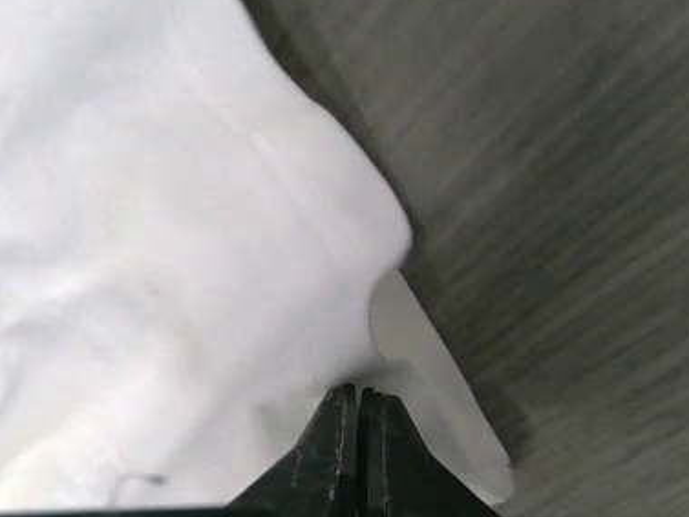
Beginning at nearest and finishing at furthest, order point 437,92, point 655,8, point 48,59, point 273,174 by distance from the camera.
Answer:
point 655,8
point 437,92
point 273,174
point 48,59

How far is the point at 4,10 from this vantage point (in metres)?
0.184

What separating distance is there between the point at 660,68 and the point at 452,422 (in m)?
0.082

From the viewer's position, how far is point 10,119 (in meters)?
0.194

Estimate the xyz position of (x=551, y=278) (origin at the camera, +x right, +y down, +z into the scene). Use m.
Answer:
(0.040, 0.004, 0.137)

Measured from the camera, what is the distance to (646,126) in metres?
0.122

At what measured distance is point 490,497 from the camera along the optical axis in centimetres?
15.4

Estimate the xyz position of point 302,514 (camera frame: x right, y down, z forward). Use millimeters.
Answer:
(-5, 30, 81)

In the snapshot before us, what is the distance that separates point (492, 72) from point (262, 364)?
0.295 feet

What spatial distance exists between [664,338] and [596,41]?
0.055 meters

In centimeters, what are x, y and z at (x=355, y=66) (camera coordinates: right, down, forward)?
(0.2, -3.7, 14.4)

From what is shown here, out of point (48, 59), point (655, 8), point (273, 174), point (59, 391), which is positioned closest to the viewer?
point (655, 8)

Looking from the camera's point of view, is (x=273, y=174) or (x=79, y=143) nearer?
(x=273, y=174)

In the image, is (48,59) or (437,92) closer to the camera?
(437,92)

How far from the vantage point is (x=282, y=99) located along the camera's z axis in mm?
153

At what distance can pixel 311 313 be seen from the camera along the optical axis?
16.6 centimetres

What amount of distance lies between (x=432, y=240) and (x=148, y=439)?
111 mm

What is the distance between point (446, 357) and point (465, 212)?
3.2cm

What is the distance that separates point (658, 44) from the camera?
0.118 meters

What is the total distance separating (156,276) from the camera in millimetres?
186

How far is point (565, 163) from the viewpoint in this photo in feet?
0.426

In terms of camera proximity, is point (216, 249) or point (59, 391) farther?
point (59, 391)
